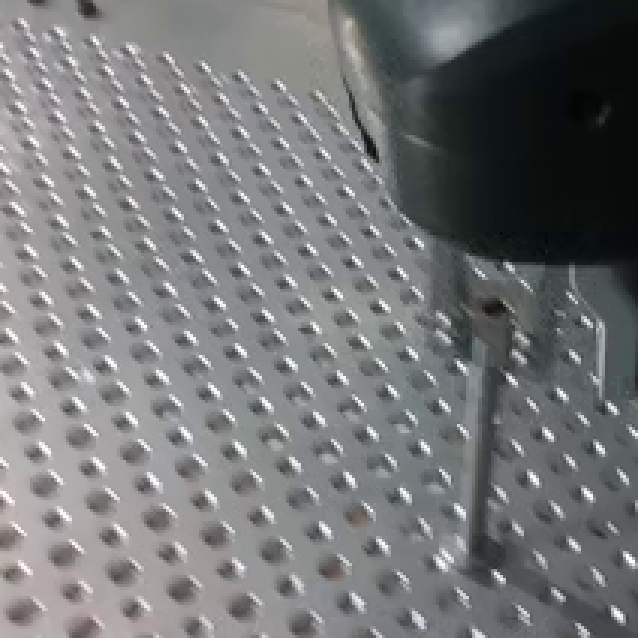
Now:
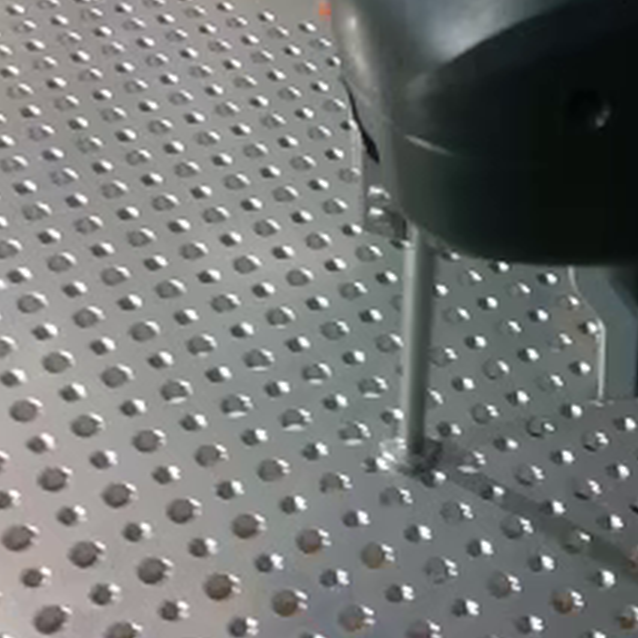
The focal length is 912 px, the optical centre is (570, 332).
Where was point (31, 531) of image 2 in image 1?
[97, 624]
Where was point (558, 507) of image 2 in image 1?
[617, 613]
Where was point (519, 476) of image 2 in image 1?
[579, 580]
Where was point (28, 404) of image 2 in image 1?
[104, 494]
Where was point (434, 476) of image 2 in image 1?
[493, 577]
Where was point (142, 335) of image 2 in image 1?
[217, 423]
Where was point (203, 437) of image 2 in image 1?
[269, 532]
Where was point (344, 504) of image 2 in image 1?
[401, 604]
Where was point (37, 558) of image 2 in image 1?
out of view
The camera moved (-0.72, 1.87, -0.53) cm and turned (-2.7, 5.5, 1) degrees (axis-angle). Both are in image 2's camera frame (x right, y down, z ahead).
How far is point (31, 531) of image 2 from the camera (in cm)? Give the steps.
Same point in image 1: (97, 624)
Lens distortion: small
Without the rotation = (97, 624) rotated by (2.7, -5.5, -1) degrees = (-7, 602)
Disparity in y = 602 - 531 = 71 px
Pixels from centre = 602 - 332 = 270 px
Depth = (focal length · move down - pixels from centre · move ahead) / disparity = (912 · 1.87 - 270 · (-0.53)) / 71 = (1705.44 - (-143.1)) / 71 = 1848.54 / 71 = 26.0 cm
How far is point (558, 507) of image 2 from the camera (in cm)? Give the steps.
Same point in image 1: (617, 613)
Lens distortion: small
Without the rotation = (617, 613) rotated by (2.7, -5.5, -1) degrees = (534, 566)
Disparity in y = 566 - 507 = 59 px
Pixels from centre = 566 - 332 = 234 px
Depth = (focal length · move down - pixels from centre · move ahead) / disparity = (912 · 1.87 - 234 · (-0.53)) / 59 = (1705.44 - (-124.02)) / 59 = 1829.46 / 59 = 31.0 cm
